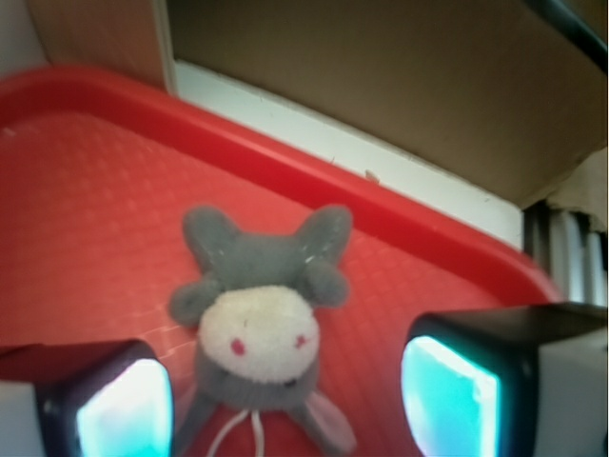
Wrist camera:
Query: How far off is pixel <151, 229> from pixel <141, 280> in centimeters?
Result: 2.2 cm.
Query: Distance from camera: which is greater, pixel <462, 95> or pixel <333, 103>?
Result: Pixel <333, 103>.
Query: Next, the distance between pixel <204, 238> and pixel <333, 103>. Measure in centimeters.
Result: 11.2 cm.
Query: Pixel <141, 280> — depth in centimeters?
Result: 12.1 cm.
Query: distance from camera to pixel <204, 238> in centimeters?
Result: 11.3 cm.
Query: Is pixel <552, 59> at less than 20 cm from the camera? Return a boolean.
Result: True
